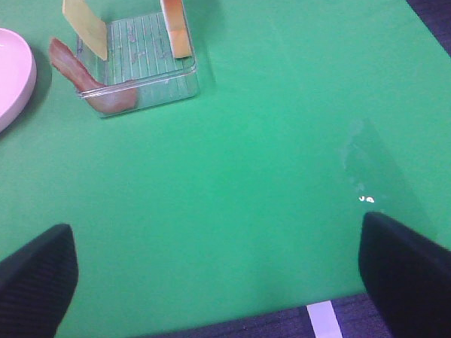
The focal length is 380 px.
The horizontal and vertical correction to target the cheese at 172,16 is 3.6 centimeters left and 5.8 centimeters up.
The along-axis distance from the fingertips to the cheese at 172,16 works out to 33.3 centimeters.
